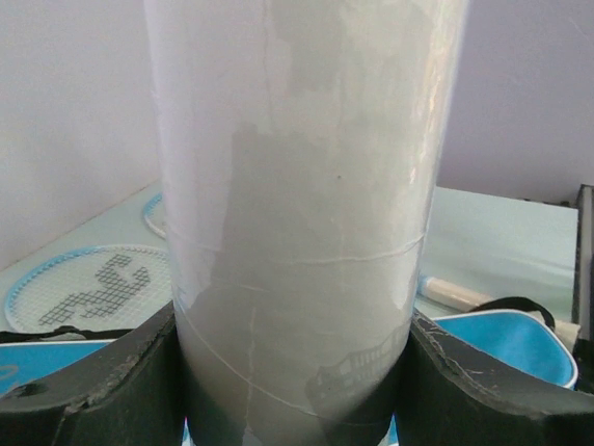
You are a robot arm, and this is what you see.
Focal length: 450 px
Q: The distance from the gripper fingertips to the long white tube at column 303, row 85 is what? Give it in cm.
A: 9
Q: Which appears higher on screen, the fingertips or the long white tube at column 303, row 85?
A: the long white tube at column 303, row 85
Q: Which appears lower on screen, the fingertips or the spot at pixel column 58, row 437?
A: the spot at pixel column 58, row 437
